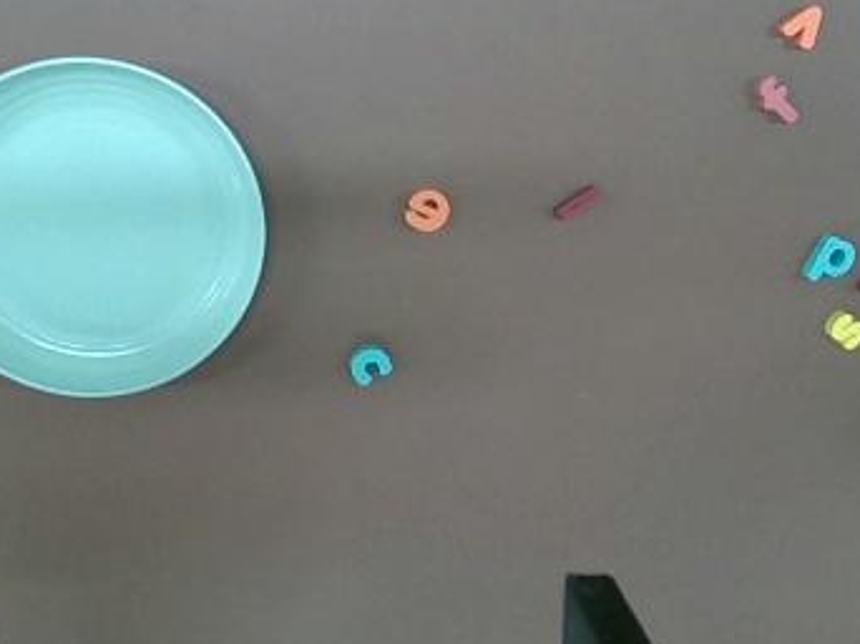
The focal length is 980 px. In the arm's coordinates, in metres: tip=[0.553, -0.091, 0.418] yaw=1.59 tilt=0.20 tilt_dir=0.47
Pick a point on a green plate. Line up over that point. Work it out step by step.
Green plate: pixel (84, 202)
Going straight down, the gripper lands at: (256, 141)
Error right in the picture ≈ -0.102 m
Error up in the picture ≈ -0.031 m
Picture right, in the arm's axes = (cos(yaw), sin(yaw)) = (cos(1.59), sin(1.59)) = (-0.019, 1.000)
Picture up, in the arm's axes = (-sin(yaw), cos(yaw)) = (-1.000, -0.019)
Move = error right · picture right + error up · picture up = -0.102 · (-0.019, 1.000) + (-0.031) · (-1.000, -0.019) = (0.033, -0.101) m
Goal = tip + move = (0.553, -0.091) + (0.033, -0.101) = (0.586, -0.192) m
Length of the move = √(0.033² + (-0.101)²) = 0.106 m
Lined up to begin with (within 0.02 m)? 0.106 ≥ 0.02, so no
